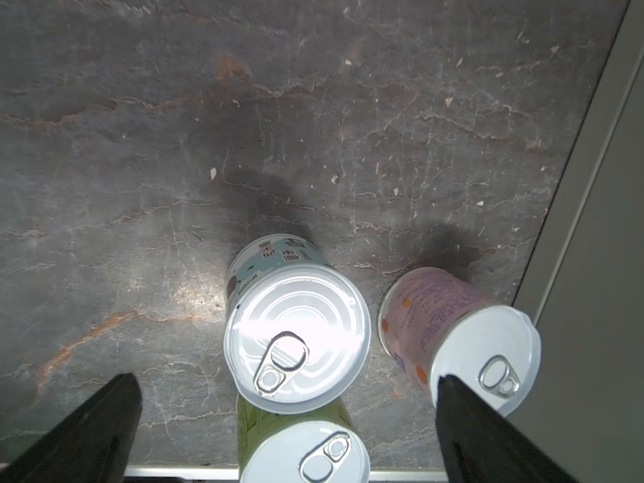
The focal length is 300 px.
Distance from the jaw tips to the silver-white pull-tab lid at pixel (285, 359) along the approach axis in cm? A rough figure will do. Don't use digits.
five centimetres
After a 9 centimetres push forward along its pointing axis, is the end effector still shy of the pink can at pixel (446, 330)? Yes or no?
no
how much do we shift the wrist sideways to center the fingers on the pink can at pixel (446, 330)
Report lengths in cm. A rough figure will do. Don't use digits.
right nine centimetres
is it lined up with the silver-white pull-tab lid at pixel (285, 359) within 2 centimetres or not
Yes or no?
no
